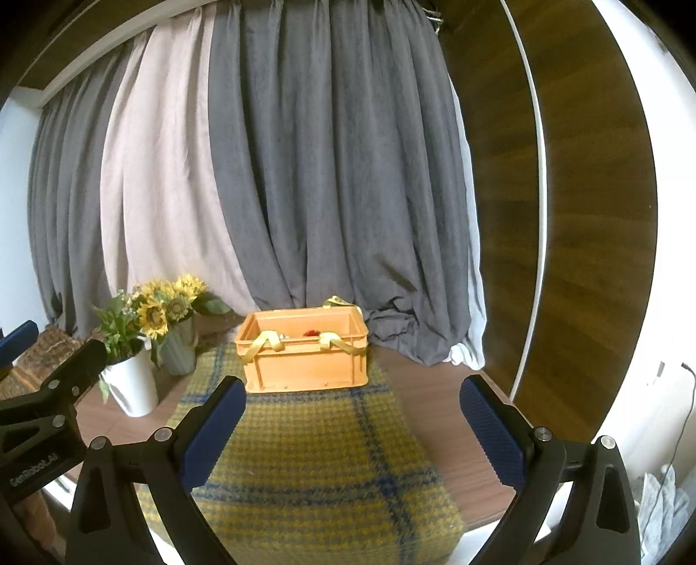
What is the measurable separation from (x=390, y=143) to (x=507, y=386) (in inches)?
25.70

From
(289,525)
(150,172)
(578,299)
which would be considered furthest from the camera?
(150,172)

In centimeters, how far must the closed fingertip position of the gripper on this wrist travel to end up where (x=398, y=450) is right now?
37.7

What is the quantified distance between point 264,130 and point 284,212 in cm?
23.9

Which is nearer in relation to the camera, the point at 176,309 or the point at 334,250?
the point at 176,309

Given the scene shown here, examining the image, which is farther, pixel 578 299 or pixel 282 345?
pixel 282 345

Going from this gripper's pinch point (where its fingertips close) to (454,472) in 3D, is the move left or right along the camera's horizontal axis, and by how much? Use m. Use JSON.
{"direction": "right", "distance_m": 0.172}

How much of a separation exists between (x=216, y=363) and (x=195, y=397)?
15.2 cm

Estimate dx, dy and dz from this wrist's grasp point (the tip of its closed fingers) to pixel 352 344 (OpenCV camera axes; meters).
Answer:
(0.001, 0.059, 0.435)

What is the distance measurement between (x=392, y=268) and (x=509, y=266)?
305 millimetres

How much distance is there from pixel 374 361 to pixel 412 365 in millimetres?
104

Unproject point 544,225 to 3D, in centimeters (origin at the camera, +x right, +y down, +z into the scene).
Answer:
(36.0, -13.7, 39.0)

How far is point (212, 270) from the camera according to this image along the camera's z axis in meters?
0.725

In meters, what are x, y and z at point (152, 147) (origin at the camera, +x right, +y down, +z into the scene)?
(-0.602, -0.461, 0.544)

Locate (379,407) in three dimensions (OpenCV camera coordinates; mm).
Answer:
(60, 230, 535)

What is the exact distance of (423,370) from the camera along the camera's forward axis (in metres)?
0.671

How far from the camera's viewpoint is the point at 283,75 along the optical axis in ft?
1.758

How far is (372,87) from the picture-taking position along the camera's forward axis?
515 mm

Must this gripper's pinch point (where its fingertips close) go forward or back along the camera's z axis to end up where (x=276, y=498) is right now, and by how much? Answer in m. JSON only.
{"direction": "forward", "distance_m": 0.186}

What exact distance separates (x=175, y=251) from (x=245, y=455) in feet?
2.026

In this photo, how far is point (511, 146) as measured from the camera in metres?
0.429

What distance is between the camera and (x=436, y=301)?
63.1 cm

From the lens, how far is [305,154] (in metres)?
0.625

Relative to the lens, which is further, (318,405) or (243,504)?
(318,405)

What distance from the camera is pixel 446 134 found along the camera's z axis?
52.5 cm

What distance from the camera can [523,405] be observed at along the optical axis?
46.8 centimetres

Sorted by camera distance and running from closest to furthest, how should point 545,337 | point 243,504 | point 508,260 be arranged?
point 243,504 < point 545,337 < point 508,260
